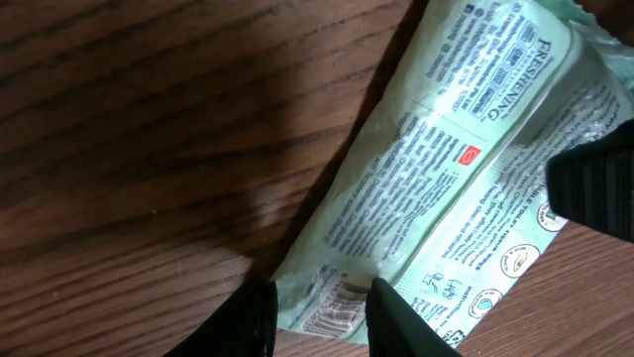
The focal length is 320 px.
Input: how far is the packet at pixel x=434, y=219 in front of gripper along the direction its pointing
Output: 11 mm
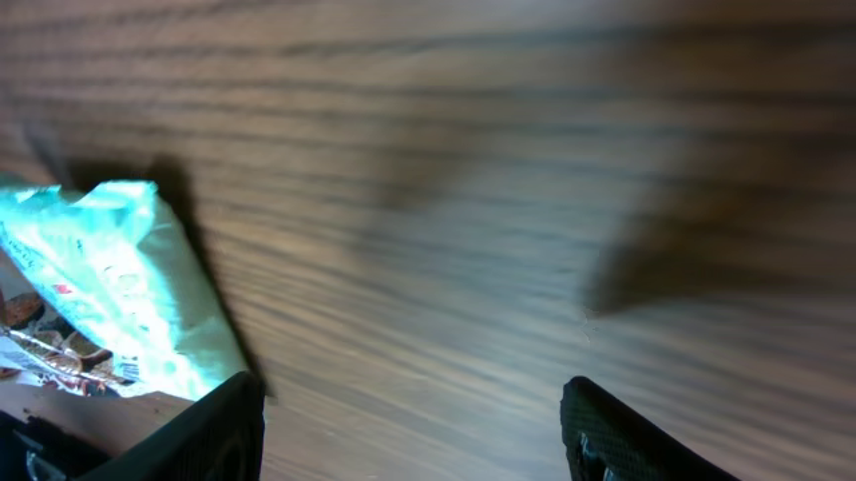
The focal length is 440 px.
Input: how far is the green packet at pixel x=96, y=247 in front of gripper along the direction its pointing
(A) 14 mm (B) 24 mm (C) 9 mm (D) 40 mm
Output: D
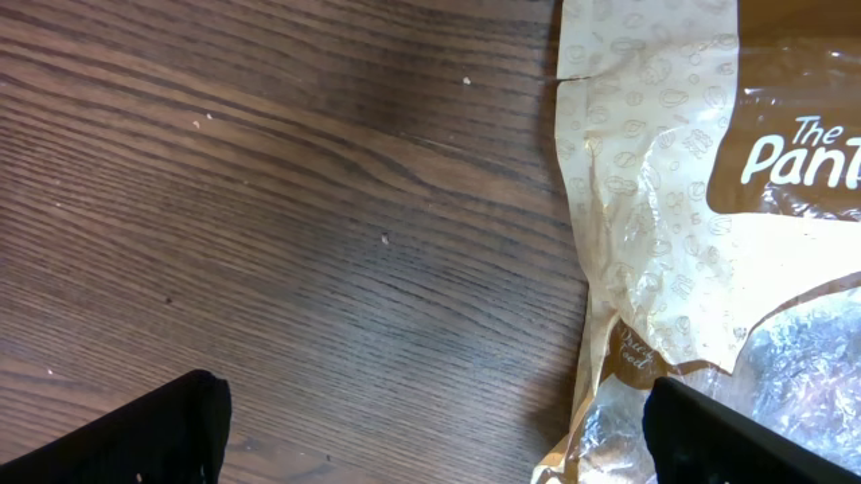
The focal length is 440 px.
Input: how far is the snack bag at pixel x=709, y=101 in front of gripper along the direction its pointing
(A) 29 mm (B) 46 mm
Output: B
